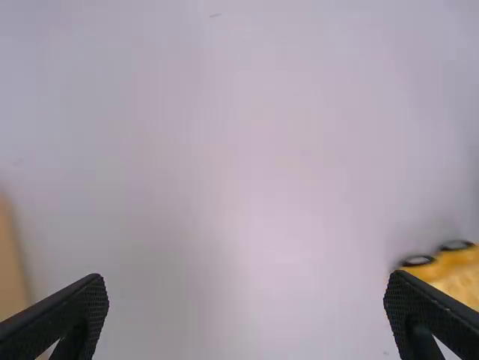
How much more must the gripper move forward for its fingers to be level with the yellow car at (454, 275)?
11.9 centimetres more.

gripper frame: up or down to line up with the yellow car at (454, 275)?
The gripper should go down.

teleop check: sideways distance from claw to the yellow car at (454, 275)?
Maybe 18.0 centimetres to the right.

